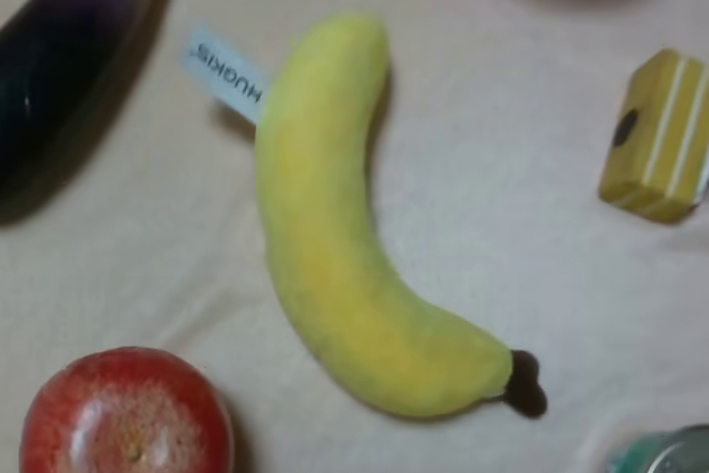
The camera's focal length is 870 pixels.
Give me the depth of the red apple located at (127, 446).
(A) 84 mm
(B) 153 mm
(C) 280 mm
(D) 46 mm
C
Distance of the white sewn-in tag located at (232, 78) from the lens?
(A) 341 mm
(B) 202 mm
A
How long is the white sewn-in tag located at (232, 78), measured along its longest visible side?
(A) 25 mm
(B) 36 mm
B
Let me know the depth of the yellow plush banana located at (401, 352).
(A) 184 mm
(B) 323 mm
B
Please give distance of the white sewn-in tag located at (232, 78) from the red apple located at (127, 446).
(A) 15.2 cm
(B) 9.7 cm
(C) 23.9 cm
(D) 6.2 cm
A
